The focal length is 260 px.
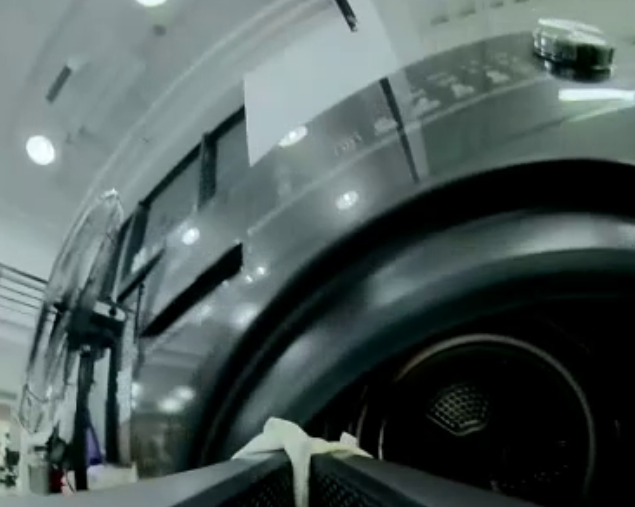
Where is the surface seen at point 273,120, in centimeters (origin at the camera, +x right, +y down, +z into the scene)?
(-33.3, -104.8, 203.2)

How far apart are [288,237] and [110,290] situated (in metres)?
4.640

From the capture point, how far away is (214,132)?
3.717 m

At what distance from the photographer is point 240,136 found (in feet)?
11.028

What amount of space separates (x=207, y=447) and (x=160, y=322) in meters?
0.145

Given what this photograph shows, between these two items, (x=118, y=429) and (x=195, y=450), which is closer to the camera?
(x=195, y=450)

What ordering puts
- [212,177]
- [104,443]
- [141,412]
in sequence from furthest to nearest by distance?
[212,177]
[104,443]
[141,412]

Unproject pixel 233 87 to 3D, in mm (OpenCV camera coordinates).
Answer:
(-1080, -2268, 3329)

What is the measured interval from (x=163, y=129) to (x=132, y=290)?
250.0 centimetres

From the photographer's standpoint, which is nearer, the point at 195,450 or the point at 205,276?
the point at 195,450

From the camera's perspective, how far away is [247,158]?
295.0 centimetres

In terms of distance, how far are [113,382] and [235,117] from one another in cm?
377.1

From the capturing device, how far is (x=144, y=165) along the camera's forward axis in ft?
12.296

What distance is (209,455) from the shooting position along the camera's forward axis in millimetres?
139

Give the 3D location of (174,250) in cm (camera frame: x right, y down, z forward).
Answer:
(-15.7, -0.8, 27.2)

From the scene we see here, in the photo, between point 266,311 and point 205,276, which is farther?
point 205,276

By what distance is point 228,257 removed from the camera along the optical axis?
0.671 ft

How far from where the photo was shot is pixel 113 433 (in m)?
1.865

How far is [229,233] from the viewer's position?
21.6 cm

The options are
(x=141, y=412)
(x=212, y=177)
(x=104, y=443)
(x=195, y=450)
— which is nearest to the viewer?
(x=195, y=450)

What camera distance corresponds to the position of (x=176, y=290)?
9.08 inches

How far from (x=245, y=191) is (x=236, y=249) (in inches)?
2.38

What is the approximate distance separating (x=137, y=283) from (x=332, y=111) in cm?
332.8
